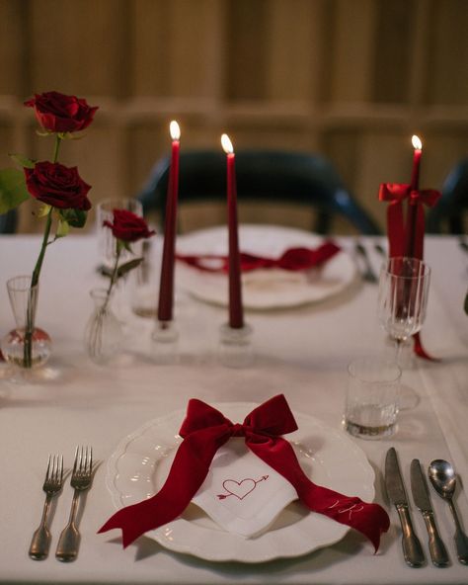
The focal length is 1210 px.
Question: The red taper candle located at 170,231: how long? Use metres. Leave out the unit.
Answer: 0.25

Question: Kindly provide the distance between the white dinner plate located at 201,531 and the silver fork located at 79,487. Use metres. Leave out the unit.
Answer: 0.15

